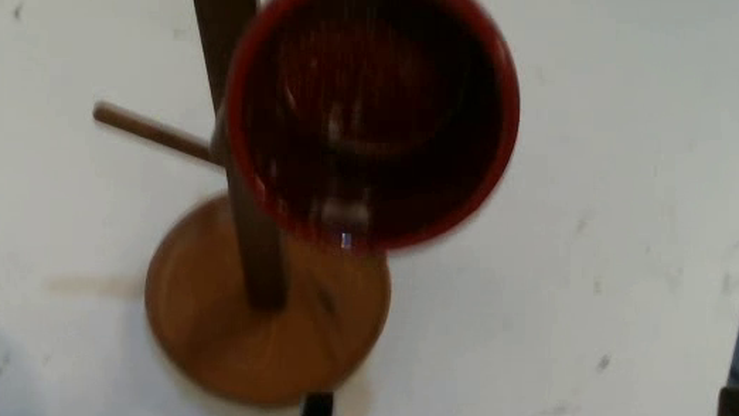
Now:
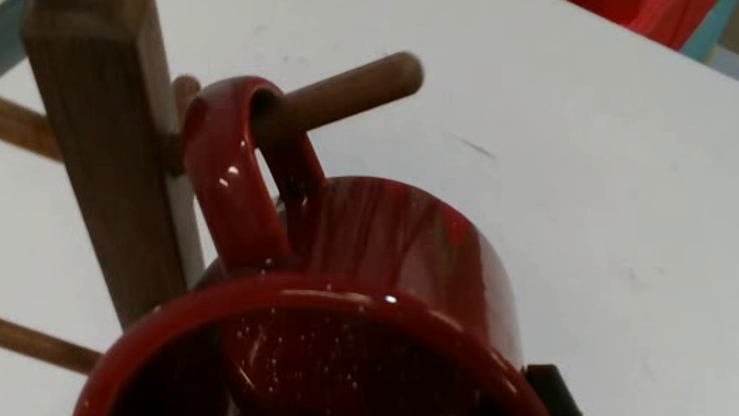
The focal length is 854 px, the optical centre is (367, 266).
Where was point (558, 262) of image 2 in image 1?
hidden
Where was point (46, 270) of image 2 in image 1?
[54, 157]
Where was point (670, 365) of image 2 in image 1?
[581, 134]
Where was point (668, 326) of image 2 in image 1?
[575, 106]
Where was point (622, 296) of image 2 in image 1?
[534, 91]
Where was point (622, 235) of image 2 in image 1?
[526, 45]
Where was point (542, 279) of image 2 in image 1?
hidden
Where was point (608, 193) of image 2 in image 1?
[508, 14]
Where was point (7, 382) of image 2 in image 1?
[49, 246]
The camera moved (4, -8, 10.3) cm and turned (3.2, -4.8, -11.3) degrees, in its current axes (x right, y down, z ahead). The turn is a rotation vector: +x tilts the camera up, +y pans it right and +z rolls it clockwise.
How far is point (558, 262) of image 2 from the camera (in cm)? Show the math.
Same point in image 1: hidden, so can't triangulate
Depth by eye ≈ 52.6 cm
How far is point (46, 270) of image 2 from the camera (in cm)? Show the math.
Same point in image 1: (54, 157)
Lens distortion: small
Corrected for the turn = (54, 157) rotated by (-3.2, 4.8, 11.3) degrees = (156, 157)
Disparity in y = 157 − 270 = -113 px
Pixels from centre = 157 − 266 = -109 px
Depth = (focal length × move down − pixels from centre × move ahead) ÷ disparity = (854 × (-8) − (-109) × 10.3) ÷ (-113) = (-6832 − (-1122.7)) ÷ (-113) = -5709.3 ÷ (-113) = 50.5 cm
